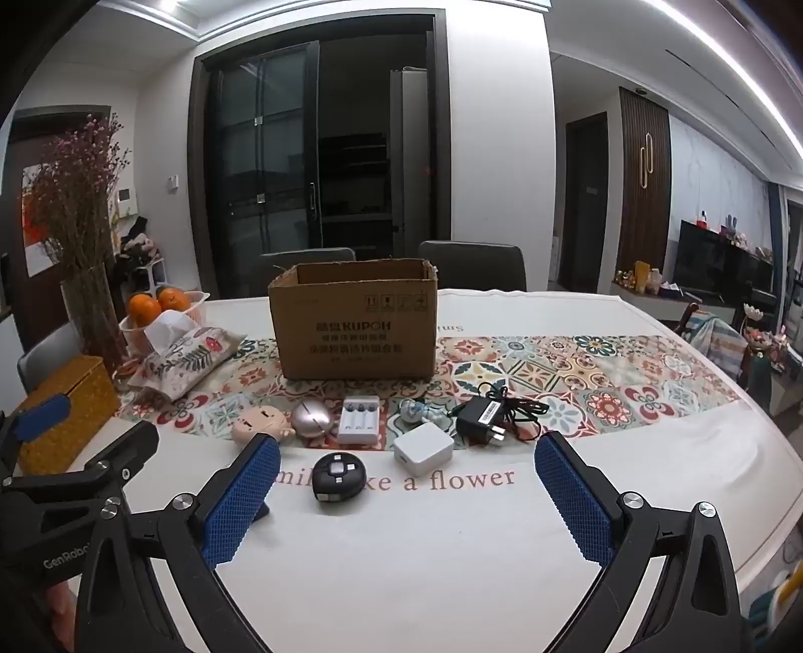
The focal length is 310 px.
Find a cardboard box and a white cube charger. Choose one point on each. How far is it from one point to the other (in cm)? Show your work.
Cardboard box: at (358, 318), depth ≈ 39.8 cm
White cube charger: at (425, 447), depth ≈ 30.4 cm
Gap across the image ≈ 16.1 cm
Depth gap = 39.8 - 30.4 = 9.4 cm
Distance = √(gap across the image² + depth gap²) = √(16.1² + 9.4²) = 18.6 cm
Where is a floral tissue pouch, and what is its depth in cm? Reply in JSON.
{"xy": [171, 372], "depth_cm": 37.8}
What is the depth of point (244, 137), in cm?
133.9
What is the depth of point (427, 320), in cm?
40.0
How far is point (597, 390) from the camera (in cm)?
41.2
